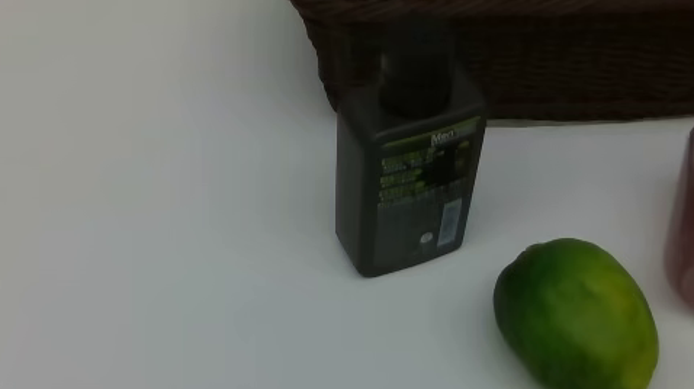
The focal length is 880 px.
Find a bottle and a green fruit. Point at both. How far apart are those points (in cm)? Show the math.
Bottle: pixel (413, 127), depth ≈ 32.8 cm
Green fruit: pixel (574, 315), depth ≈ 33.0 cm
Offset in the image plane ≈ 9.2 cm
Depth offset = 33.0 - 32.8 = 0.2 cm
Total distance = √(offset in the image plane² + depth offset²) = √(9.2² + 0.2²) = 9.2 cm
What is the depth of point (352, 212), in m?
0.375
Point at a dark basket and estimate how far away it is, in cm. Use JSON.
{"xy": [571, 35], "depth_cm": 40.9}
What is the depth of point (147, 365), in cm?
37.3
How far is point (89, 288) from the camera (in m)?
0.401
